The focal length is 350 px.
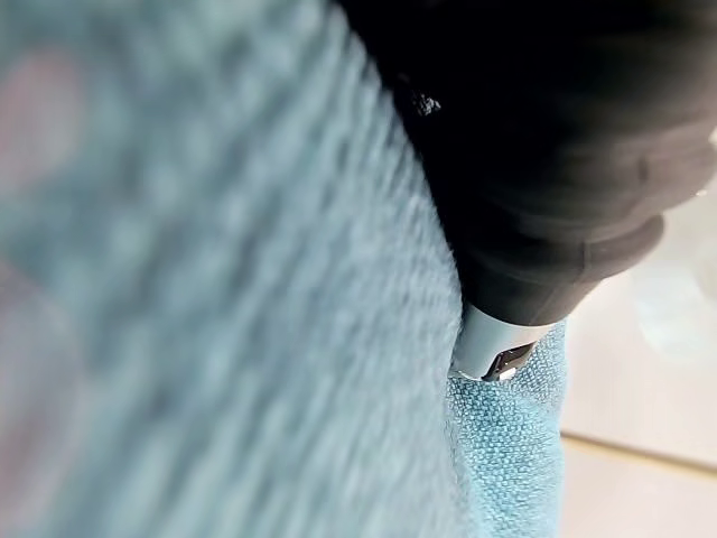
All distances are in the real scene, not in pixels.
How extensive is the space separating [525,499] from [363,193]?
0.349 feet

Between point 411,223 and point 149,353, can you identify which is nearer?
point 149,353

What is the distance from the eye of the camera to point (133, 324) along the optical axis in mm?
39

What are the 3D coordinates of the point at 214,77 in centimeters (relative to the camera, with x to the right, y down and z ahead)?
(-1.7, -2.4, 4.0)

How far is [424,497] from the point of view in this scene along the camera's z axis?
0.077 meters

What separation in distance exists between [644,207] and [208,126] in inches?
2.43

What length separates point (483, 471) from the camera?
10.5 centimetres

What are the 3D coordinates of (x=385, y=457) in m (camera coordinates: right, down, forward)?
(0.004, 0.032, 0.066)

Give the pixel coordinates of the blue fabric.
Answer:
[224,281]

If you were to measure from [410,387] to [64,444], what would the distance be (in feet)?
0.175

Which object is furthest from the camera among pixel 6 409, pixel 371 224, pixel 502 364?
pixel 502 364

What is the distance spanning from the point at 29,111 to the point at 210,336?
0.030 m

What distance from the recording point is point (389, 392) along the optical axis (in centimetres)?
6.5

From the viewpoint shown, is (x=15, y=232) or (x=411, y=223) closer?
(x=15, y=232)

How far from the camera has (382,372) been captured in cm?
6.3

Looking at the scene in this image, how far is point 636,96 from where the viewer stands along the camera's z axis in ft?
0.146

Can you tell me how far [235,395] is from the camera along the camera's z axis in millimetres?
48

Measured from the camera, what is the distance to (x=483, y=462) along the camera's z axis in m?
0.105
